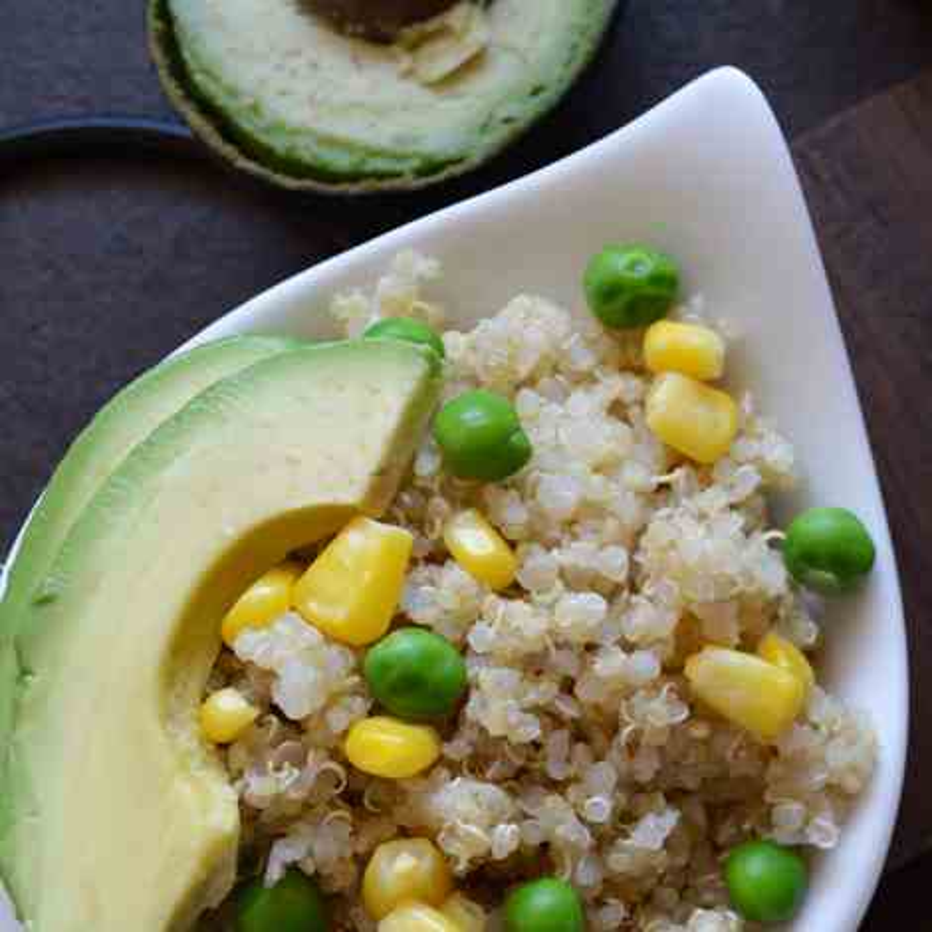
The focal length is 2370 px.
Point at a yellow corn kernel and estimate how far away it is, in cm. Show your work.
Position in the image: (355, 582)
Opposite edges: (324, 633), (391, 526)
Span in pixels = √((391 − 324)² + (633 − 526)²) = 126 px
Physical span ≈ 1.0 cm
Distance = focal length × physical span ÷ span in pixels = 2370 × 1.0 ÷ 126 = 18.8 cm
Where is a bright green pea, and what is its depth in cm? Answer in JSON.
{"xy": [415, 675], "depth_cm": 18.7}
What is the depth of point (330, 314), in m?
0.211
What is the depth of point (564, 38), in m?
0.229
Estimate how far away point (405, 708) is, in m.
0.189
